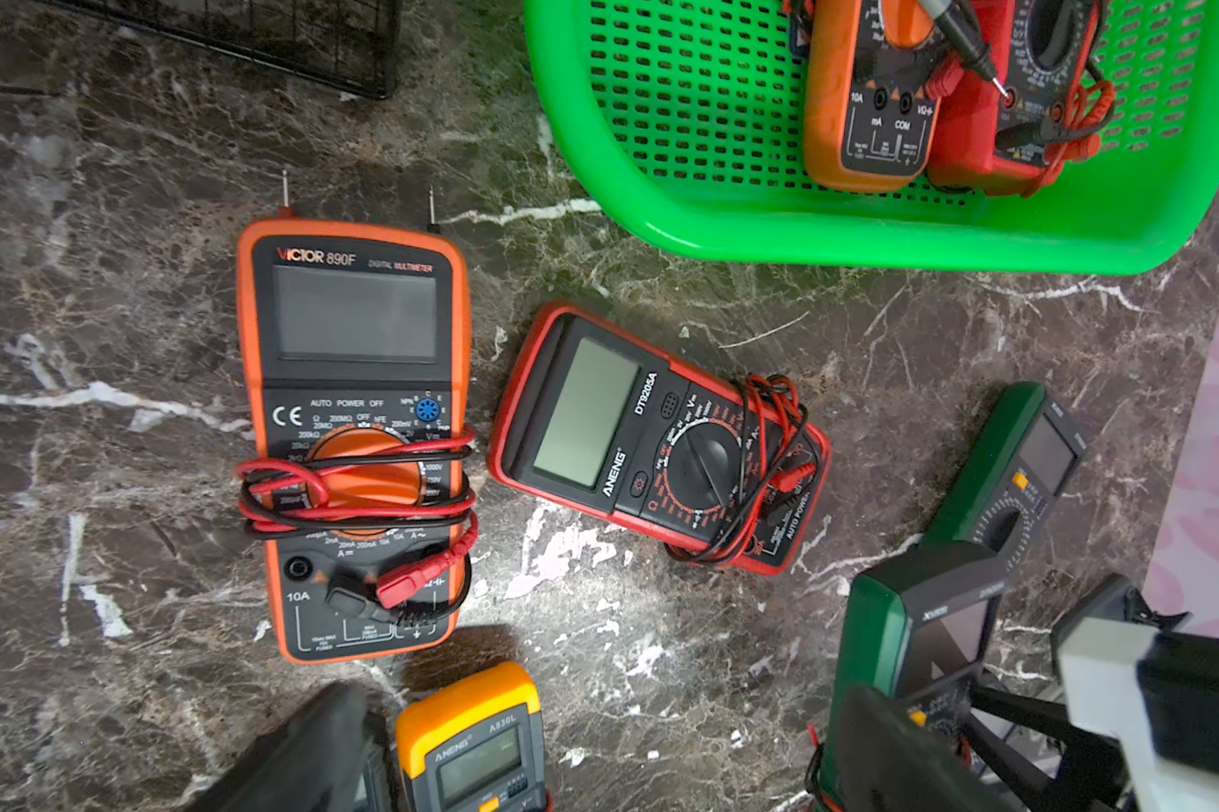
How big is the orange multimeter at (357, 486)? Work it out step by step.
Actual span ≈ 16.6 cm
Edges: (349, 223), (363, 657)
Span in the image = √((363 - 349)² + (657 - 223)²) = 434 px
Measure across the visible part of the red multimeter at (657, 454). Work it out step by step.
Actual span ≈ 8.3 cm
Edges: (632, 529), (689, 365)
Span in the image = √((689 - 632)² + (529 - 365)²) = 174 px
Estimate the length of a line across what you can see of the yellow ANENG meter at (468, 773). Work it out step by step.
Actual span ≈ 7.1 cm
Edges: (403, 780), (543, 767)
Span in the image = √((543 - 403)² + (780 - 767)²) = 141 px
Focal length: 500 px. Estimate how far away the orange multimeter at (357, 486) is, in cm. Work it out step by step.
Depth = focal length × actual span / span in the image = 500 × 16.6 / 434 = 19.1 cm
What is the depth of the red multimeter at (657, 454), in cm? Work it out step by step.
Depth = focal length × actual span / span in the image = 500 × 8.3 / 174 = 23.9 cm
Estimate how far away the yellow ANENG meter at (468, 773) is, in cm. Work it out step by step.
Depth = focal length × actual span / span in the image = 500 × 7.1 / 141 = 25.2 cm
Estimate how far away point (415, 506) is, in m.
0.207
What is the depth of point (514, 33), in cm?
22.7
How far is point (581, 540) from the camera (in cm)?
28.3
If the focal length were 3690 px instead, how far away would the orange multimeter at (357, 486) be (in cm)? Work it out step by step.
Depth = focal length × actual span / span in the image = 3690 × 16.6 / 434 = 141.1 cm
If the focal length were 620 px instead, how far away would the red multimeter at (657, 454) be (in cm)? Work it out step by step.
Depth = focal length × actual span / span in the image = 620 × 8.3 / 174 = 29.6 cm
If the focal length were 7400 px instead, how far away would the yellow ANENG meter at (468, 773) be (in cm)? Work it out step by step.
Depth = focal length × actual span / span in the image = 7400 × 7.1 / 141 = 372.6 cm
